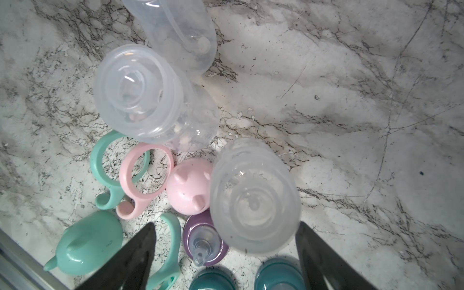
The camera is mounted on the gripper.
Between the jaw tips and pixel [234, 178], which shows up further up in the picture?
Pixel [234, 178] is further up in the picture.
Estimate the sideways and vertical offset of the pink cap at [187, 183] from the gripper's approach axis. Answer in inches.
Move the gripper 1.8 inches to the left and 1.4 inches down.
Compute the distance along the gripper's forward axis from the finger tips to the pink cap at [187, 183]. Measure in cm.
8.1 centimeters or so.
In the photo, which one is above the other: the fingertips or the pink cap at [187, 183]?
In the photo, the pink cap at [187, 183] is above the fingertips.
